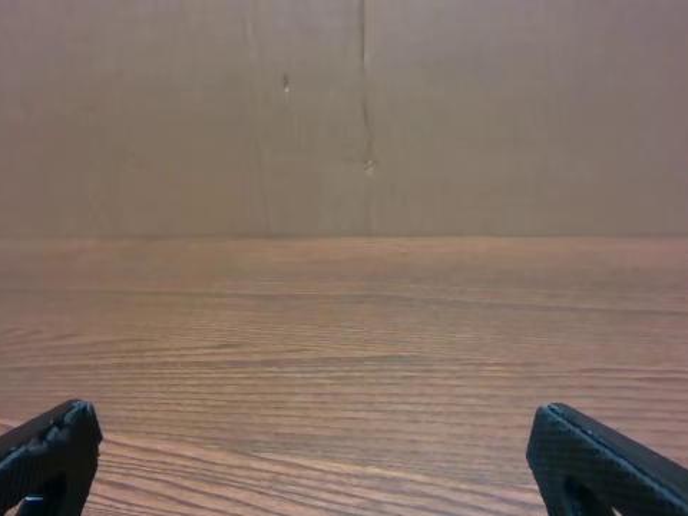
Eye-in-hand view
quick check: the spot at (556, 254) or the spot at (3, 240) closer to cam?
the spot at (556, 254)
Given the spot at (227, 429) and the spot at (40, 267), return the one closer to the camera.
the spot at (227, 429)
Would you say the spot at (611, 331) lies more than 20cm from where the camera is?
yes
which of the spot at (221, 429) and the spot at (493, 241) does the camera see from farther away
the spot at (493, 241)
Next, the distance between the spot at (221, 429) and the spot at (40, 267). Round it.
48cm
